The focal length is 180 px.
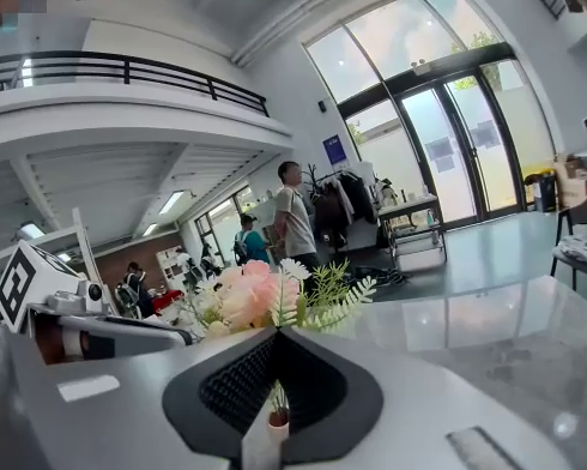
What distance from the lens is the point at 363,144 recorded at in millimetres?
2953

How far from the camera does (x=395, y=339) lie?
1.161 feet

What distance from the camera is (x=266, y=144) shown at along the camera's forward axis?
112.12 inches

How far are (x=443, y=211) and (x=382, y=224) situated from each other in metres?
1.19

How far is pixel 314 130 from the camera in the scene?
3054 mm

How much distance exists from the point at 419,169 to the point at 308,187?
1955mm

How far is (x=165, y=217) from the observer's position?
4.12m

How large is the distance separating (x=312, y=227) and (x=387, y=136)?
2.06m

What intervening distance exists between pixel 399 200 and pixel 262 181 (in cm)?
278.7

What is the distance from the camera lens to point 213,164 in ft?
11.14

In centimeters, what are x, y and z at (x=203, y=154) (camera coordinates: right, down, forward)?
(-154.5, -141.1, 278.7)

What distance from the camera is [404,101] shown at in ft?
7.82

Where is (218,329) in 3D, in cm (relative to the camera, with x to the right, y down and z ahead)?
(-6.9, 8.8, 15.0)

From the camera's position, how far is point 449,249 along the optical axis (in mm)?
2034

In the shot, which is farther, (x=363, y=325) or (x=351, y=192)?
(x=351, y=192)

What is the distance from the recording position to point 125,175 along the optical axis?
2.09 metres

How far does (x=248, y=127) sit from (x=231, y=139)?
42.3cm

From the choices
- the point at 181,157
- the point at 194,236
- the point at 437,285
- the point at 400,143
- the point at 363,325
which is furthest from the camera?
the point at 194,236

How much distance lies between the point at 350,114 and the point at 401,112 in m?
0.88

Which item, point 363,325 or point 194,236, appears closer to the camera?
point 363,325

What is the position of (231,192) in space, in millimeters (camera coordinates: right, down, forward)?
(-1640, -1147, 4635)

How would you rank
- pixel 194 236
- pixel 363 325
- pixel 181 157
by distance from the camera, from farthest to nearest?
pixel 194 236 > pixel 181 157 > pixel 363 325
